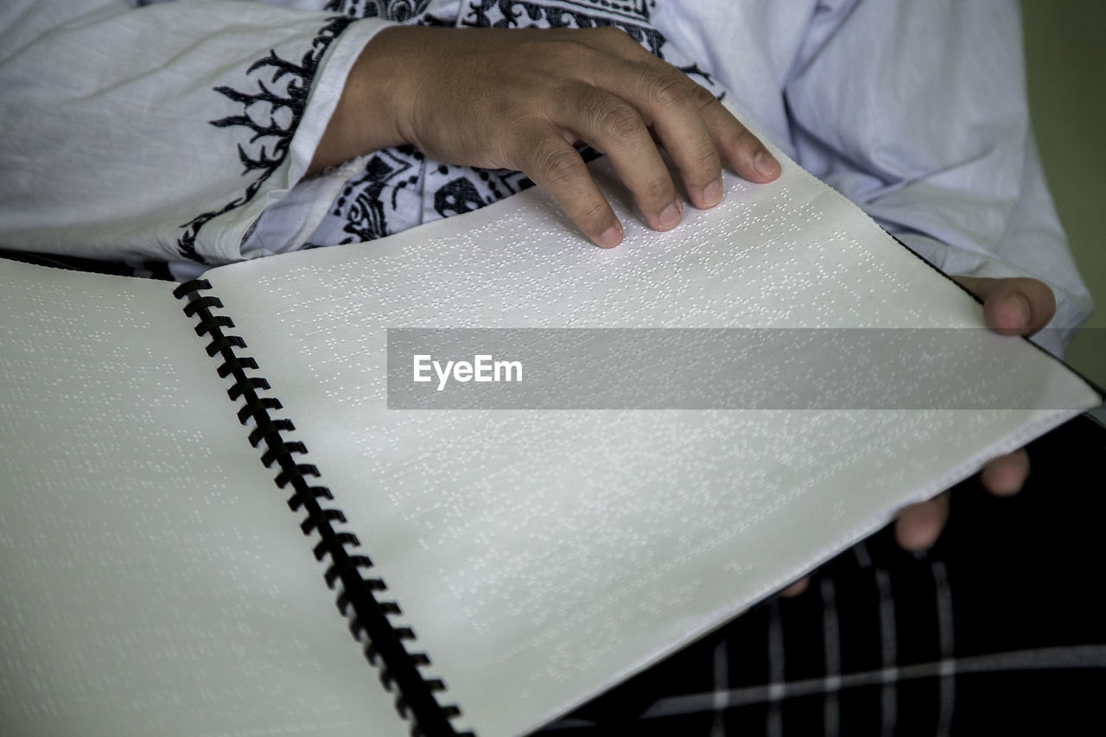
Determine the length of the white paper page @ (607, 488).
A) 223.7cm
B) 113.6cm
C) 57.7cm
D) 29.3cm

D

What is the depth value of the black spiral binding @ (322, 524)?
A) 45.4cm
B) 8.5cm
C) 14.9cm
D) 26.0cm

A

